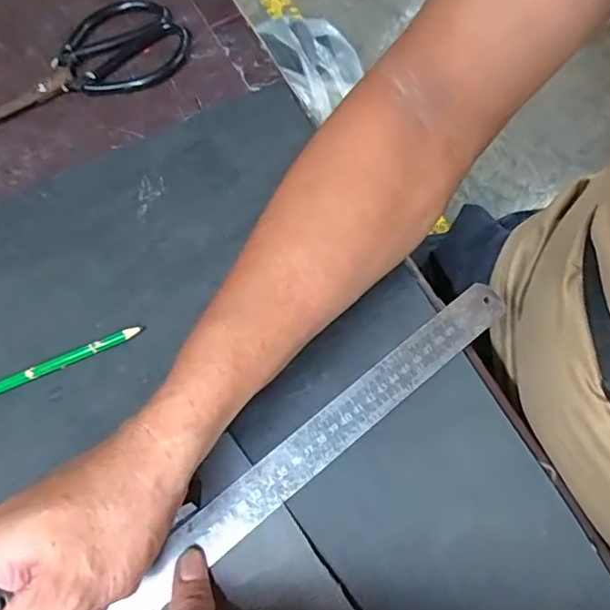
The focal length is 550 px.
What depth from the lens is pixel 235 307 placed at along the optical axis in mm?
301

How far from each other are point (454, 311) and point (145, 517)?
0.727 feet

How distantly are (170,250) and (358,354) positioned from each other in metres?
0.160

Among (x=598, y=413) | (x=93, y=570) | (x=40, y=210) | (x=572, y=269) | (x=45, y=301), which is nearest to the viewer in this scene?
(x=93, y=570)

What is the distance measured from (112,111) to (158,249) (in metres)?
0.154

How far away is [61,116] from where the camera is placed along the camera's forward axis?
0.485m

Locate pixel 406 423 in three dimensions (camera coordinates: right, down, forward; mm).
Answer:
(64, 73, 346)

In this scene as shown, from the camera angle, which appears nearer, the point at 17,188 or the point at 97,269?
the point at 97,269

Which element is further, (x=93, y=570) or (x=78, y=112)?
(x=78, y=112)

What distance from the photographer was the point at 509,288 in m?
0.446

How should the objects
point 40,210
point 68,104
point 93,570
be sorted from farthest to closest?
point 68,104 → point 40,210 → point 93,570

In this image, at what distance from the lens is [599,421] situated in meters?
0.299

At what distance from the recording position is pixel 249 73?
1.586 feet

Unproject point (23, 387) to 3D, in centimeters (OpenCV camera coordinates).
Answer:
(-18.4, 5.3, 38.2)

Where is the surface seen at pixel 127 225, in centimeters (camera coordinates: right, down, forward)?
(-13.4, -6.1, 42.8)

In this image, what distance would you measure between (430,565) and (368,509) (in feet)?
0.149

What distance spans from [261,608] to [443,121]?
291 millimetres

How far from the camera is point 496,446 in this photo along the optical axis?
33.9 cm

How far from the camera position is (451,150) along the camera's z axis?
0.326 m

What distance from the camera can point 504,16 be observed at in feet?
0.841

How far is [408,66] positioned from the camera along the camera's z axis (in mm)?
306

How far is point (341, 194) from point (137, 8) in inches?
13.79
